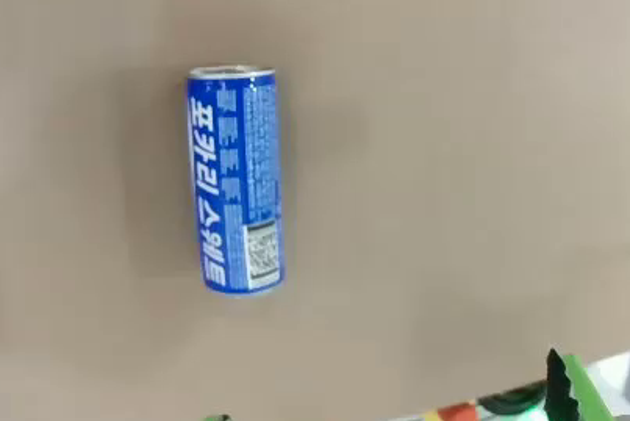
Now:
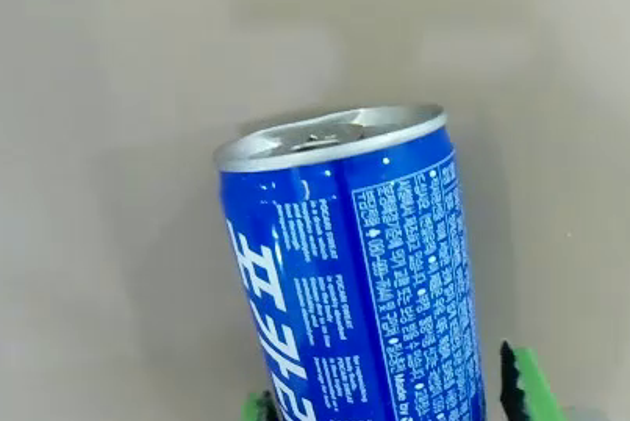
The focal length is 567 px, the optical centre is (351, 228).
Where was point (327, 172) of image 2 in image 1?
[233, 82]
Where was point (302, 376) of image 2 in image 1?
[214, 159]
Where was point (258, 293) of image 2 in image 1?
[201, 125]
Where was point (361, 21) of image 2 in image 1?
[244, 29]
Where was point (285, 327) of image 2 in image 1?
[211, 138]
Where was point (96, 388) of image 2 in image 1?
[87, 192]
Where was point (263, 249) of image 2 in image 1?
[208, 107]
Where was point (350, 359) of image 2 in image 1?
[234, 150]
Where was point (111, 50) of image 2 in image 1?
[135, 25]
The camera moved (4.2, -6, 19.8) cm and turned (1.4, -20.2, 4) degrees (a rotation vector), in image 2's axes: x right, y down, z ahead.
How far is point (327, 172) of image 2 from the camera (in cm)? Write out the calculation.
Same point in image 1: (233, 82)
Lens distortion: small
With the camera's turn undone = (233, 82) rotated by (-1.4, 20.2, -4) degrees = (426, 100)
Disparity in x = 426 - 327 = 99 px
Pixels from centre = 426 - 351 = 75 px
Depth = (focal length * move right - pixels from centre * move ahead) / disparity = (567 * 4.2 - 75 * 19.8) / 99 = (2381.4 - 1485) / 99 = 896.4 / 99 = 9.1 cm
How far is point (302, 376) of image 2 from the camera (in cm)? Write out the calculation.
Same point in image 1: (214, 159)
Lens distortion: small
With the camera's turn undone = (214, 159) rotated by (-1.4, 20.2, -4) degrees = (413, 177)
Disparity in y = 177 - 376 = -199 px
Pixels from centre = 177 - 228 = -51 px
Depth = (focal length * move down - pixels from centre * move ahead) / disparity = (567 * (-6) - (-51) * 19.8) / (-199) = (-3402 - (-1009.8)) / (-199) = -2392.2 / (-199) = 12.0 cm
